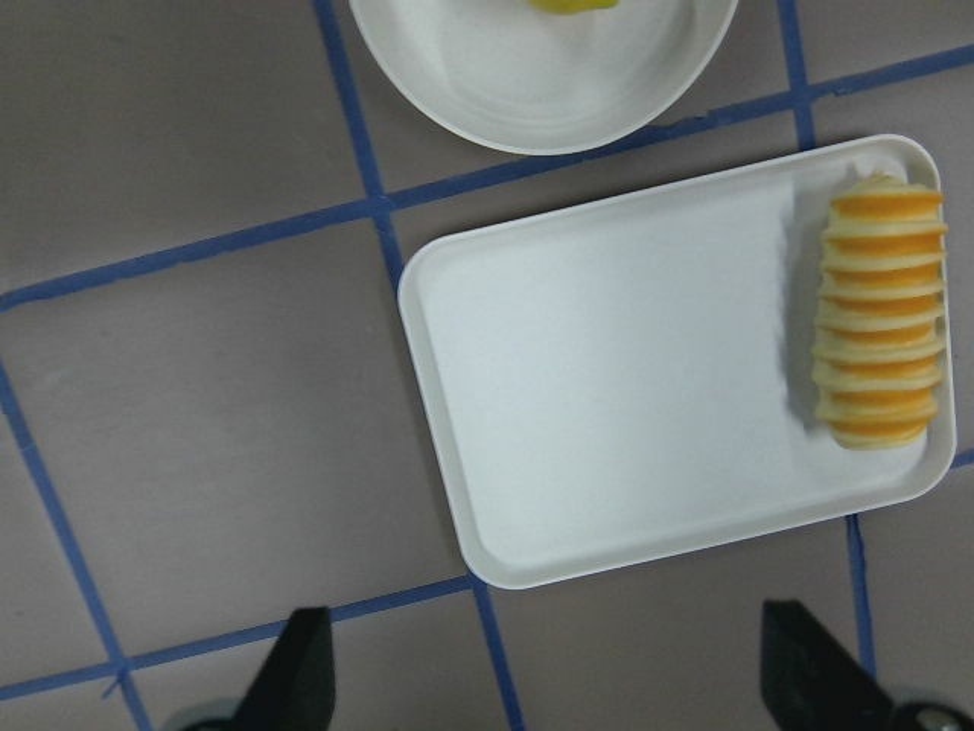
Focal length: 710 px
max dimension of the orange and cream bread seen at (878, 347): 15 cm
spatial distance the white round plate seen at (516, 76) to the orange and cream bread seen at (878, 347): 24 cm
